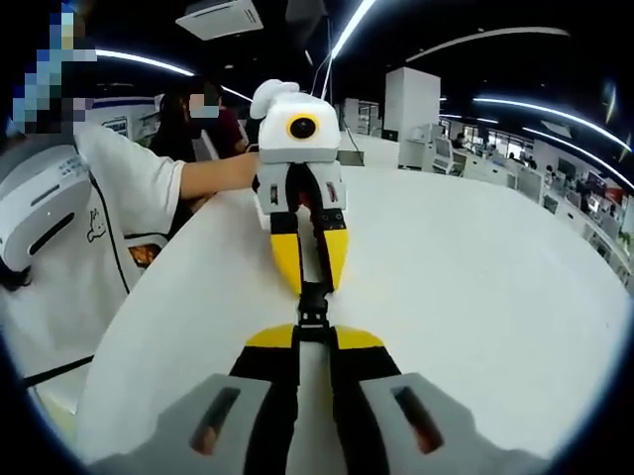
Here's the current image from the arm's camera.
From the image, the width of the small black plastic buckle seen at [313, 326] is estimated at 2 cm.
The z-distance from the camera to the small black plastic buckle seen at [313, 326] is 13 cm.
